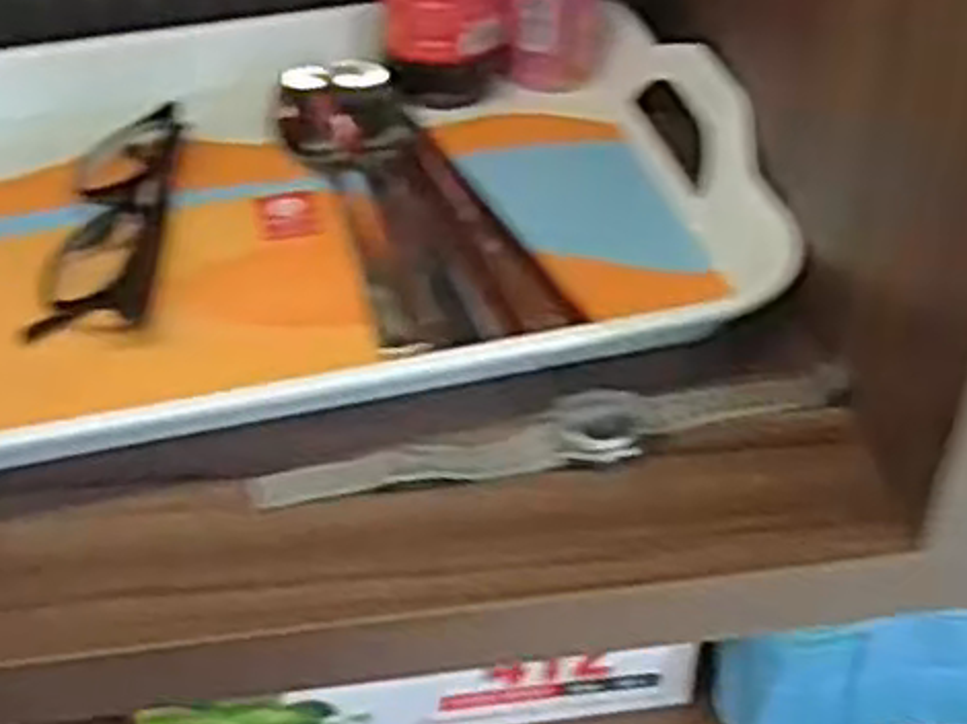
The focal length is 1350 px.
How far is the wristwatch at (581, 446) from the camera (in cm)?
47.6
